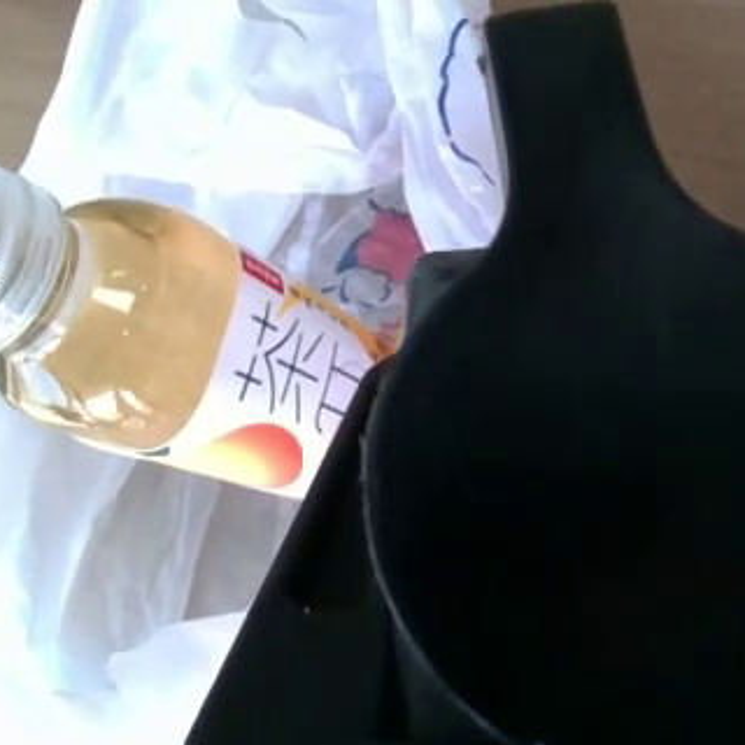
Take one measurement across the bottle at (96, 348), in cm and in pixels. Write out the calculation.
Real size: about 6.1 cm
Endpoints: (57, 428), (167, 207)
Apparent size = sqrt((167 - 57)^2 + (428 - 207)^2) = 247 px
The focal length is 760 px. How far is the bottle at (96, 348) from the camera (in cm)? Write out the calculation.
Distance from the camera = focal length * real size / apparent size = 760 * 6.1 / 247 = 18.8 cm
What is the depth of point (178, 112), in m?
0.288
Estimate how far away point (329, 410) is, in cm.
22.1
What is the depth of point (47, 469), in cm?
34.4
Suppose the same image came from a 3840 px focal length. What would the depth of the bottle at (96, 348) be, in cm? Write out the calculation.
Distance from the camera = focal length * real size / apparent size = 3840 * 6.1 / 247 = 94.8 cm
